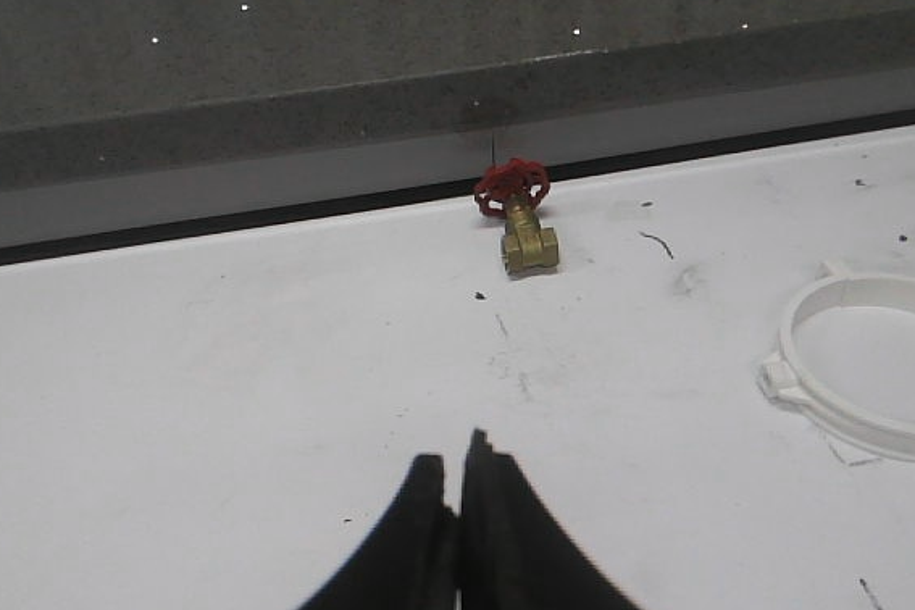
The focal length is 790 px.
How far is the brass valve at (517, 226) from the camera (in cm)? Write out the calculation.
Real span ~ 7.2 cm
Opposite edges: (507, 163), (525, 269)
Span in pixels = sqrt((525 - 507)**2 + (269 - 163)**2) = 108 px
Depth = focal length * real span / span in pixels = 790 * 7.2 / 108 = 52.7 cm
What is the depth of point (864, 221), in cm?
52.0
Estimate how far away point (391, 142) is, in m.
0.54
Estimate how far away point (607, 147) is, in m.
0.57
